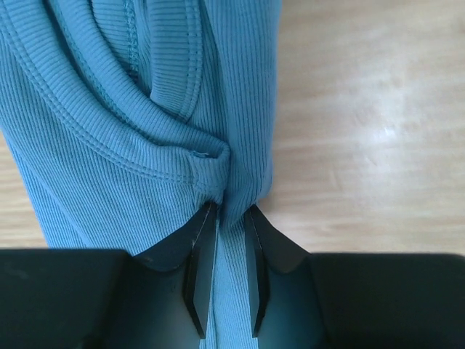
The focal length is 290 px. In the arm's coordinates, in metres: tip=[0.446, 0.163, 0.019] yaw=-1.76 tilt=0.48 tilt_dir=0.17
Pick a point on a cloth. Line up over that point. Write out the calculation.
Cloth: at (138, 102)
Going straight down, the gripper lands at: (228, 208)
Error right in the picture ≈ -0.044 m
Error up in the picture ≈ 0.053 m
Picture right, in the arm's axes = (cos(yaw), sin(yaw)) = (cos(-1.76), sin(-1.76)) = (-0.188, -0.982)
Picture up, in the arm's axes = (-sin(yaw), cos(yaw)) = (0.982, -0.188)
Move = error right × picture right + error up × picture up = -0.044 × (-0.188, -0.982) + 0.053 × (0.982, -0.188) = (0.060, 0.033) m
Target = tip + move = (0.446, 0.163) + (0.060, 0.033) = (0.506, 0.196) m
Distance to move = √(0.060² + 0.033²) = 0.068 m
Lined up to begin with (within 0.02 m)? 0.068 ≥ 0.02, so no
